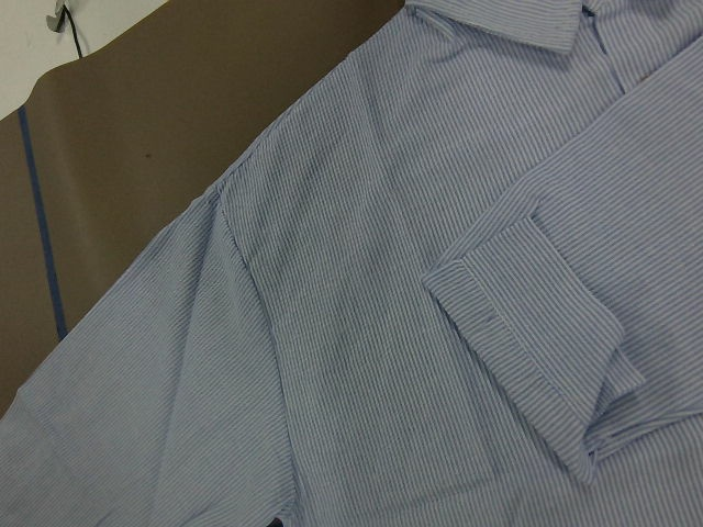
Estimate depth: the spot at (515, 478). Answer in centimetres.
26.1 cm, roughly.
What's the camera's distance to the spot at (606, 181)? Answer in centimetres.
That's 26.6 cm.
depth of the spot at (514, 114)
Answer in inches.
Roughly 11.5 in from the viewpoint.
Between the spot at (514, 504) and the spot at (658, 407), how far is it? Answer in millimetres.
~85 mm
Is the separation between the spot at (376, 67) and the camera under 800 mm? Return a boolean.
true
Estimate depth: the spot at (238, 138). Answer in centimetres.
It's roughly 36.3 cm from the lens.
